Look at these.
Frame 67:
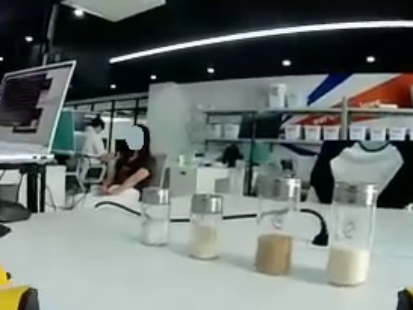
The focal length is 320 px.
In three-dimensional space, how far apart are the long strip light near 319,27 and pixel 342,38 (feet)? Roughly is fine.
Around 4 ft
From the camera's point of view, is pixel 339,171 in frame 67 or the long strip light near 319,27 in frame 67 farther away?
The long strip light near 319,27 in frame 67
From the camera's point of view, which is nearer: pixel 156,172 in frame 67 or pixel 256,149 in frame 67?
Pixel 156,172 in frame 67
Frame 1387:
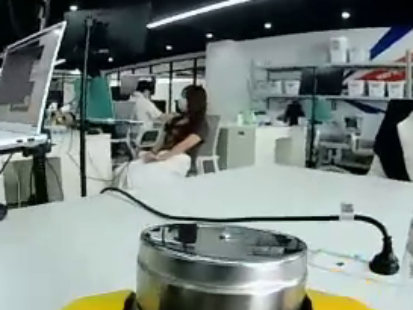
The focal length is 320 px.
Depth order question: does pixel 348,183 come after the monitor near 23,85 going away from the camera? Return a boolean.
True
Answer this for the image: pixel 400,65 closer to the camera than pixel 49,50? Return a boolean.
False
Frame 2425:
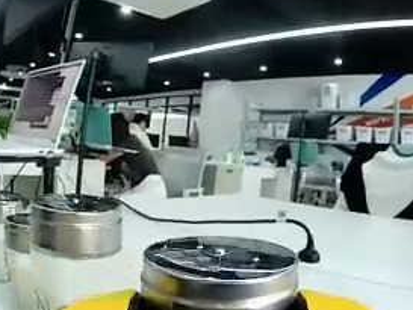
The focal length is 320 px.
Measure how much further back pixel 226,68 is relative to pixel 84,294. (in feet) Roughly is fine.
Around 19 ft
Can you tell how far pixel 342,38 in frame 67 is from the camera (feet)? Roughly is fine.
Around 15 ft
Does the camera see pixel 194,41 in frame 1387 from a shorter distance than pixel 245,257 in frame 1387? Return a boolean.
False
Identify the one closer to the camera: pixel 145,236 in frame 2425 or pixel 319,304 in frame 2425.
Pixel 319,304 in frame 2425
